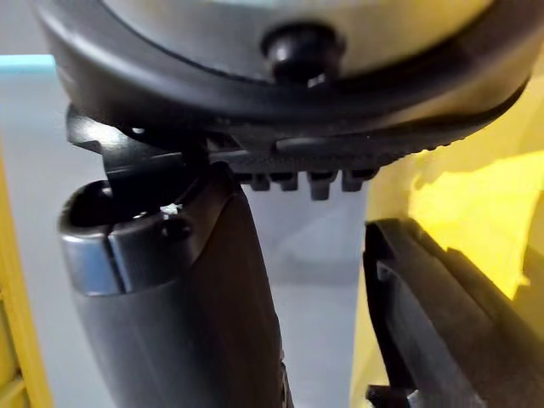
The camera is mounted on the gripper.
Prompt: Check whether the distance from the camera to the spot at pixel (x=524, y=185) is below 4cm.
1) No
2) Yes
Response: 1

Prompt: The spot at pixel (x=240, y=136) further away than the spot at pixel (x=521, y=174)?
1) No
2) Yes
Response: 1

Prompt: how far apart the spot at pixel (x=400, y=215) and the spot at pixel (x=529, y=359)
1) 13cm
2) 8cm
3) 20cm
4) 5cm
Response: 4

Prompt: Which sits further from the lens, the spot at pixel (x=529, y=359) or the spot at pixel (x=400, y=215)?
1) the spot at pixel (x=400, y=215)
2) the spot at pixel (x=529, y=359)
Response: 1

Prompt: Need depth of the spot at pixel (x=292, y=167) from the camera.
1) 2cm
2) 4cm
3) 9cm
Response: 3

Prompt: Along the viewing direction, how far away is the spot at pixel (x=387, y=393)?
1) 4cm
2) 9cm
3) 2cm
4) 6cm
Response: 2

